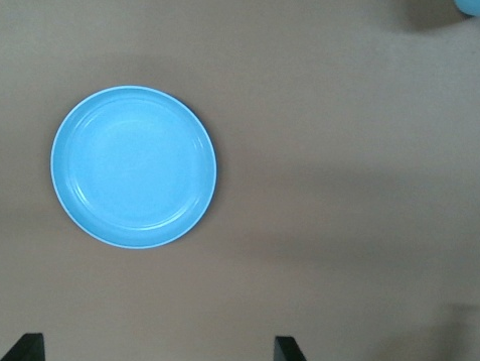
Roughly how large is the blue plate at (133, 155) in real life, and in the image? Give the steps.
Real span: about 20.0 cm
Edge pixels: (51, 167), (215, 167)
Apparent span = 215 - 51 = 164 px
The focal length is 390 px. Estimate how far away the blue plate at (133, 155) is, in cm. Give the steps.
Depth = focal length * real span / apparent span = 390 * 20.0 / 164 = 47.6 cm
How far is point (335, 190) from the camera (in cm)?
48.9
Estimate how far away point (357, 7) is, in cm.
42.8
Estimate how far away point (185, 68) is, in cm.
45.3
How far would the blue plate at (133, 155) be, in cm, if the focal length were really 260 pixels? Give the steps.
Depth = focal length * real span / apparent span = 260 * 20.0 / 164 = 31.7 cm
